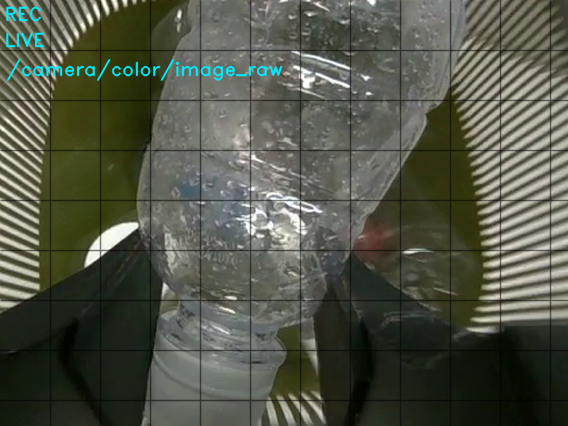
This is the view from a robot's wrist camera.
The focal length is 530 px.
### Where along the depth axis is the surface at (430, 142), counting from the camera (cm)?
30.3

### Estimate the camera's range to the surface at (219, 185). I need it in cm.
11.4

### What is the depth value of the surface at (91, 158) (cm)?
29.0

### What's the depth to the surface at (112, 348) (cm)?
10.7

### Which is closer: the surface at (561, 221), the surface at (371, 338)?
surface at (371, 338)

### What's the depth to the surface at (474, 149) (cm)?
28.0

